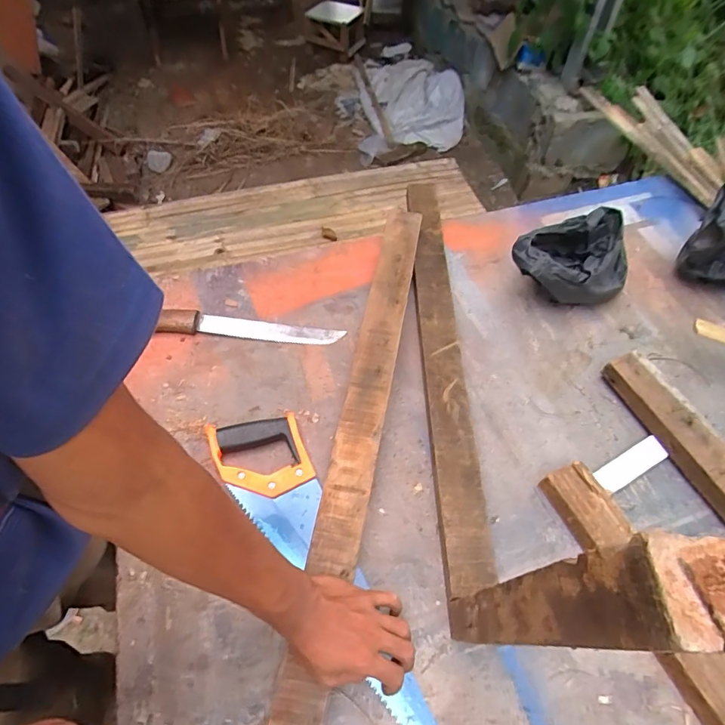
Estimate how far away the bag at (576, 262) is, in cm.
74.4
